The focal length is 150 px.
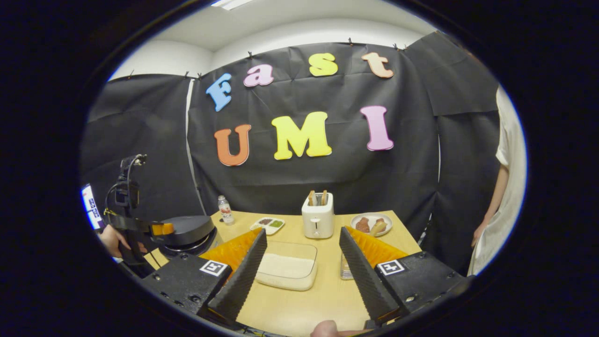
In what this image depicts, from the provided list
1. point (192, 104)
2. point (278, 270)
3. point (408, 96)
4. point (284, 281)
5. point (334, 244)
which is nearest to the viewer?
point (284, 281)

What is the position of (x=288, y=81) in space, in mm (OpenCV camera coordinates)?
(-87, -687, 830)

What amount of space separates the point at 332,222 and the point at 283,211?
450 mm

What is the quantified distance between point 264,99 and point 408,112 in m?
0.964

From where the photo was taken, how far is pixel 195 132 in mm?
869

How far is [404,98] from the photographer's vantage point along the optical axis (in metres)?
0.697

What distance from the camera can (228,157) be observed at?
3.108 ft

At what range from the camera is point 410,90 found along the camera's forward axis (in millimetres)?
665

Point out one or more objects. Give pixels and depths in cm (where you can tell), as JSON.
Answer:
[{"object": "sectioned dish", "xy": [267, 223], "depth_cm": 73.2}, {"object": "rice container", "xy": [286, 267], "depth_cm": 39.6}, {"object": "table", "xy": [304, 304]}, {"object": "small bottle", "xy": [225, 209], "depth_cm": 70.9}, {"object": "chopstick holder", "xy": [344, 272], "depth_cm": 31.2}, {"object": "toaster", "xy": [317, 217], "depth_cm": 55.7}]

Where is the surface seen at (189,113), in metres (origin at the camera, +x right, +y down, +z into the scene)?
(-0.857, -0.506, 0.821)

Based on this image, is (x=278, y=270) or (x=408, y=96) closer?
(x=278, y=270)

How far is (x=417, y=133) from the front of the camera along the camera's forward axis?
712 mm

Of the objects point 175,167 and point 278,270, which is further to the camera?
point 175,167

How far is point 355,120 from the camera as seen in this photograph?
0.808 meters

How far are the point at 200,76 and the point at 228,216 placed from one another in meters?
1.259

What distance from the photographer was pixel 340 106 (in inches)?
32.21

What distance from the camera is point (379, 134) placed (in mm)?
783

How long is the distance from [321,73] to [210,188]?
3.990 feet
